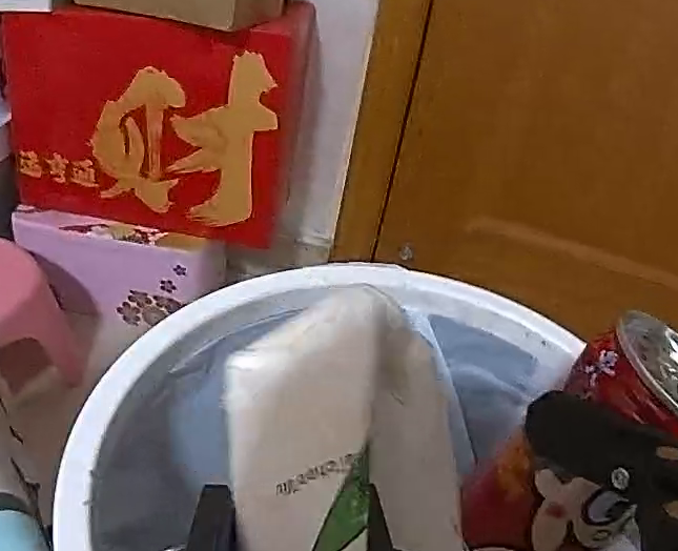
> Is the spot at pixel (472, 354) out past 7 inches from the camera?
yes
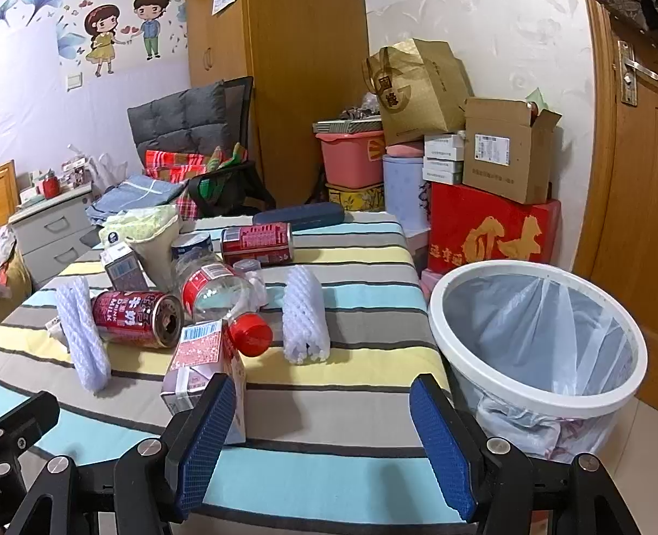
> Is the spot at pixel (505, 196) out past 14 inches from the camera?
yes
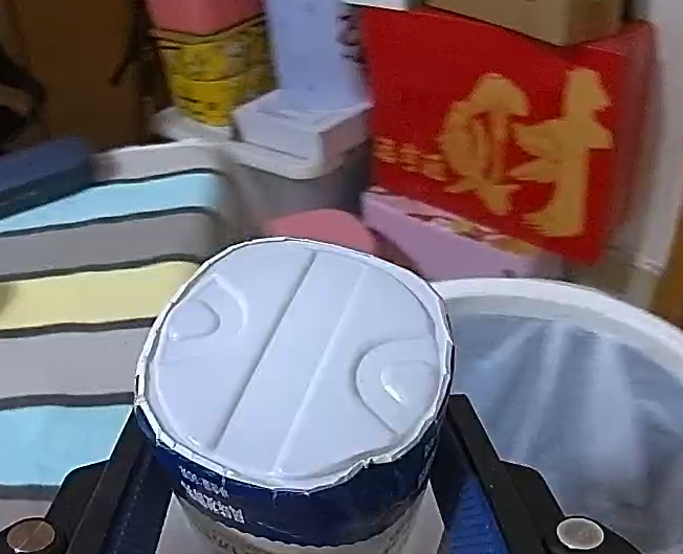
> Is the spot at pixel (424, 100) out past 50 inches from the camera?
no
